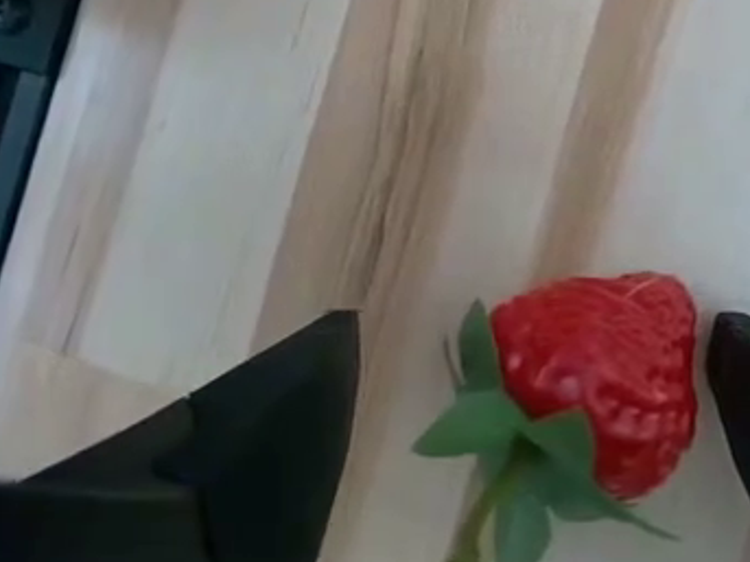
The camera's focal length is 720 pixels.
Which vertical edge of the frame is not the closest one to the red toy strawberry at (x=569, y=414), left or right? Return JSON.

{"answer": "left"}

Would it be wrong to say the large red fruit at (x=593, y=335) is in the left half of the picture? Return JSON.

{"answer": "yes"}

